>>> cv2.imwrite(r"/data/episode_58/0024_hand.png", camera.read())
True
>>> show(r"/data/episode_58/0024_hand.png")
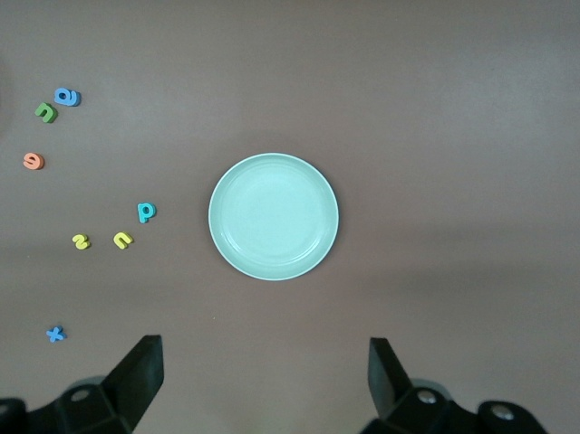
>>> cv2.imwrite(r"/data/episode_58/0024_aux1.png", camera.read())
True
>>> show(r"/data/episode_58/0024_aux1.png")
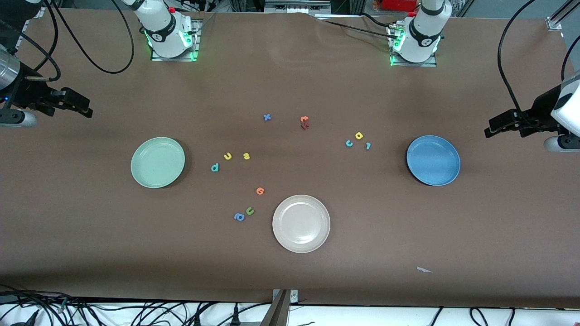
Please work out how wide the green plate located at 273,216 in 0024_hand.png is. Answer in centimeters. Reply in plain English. I'd say 19.9 cm.
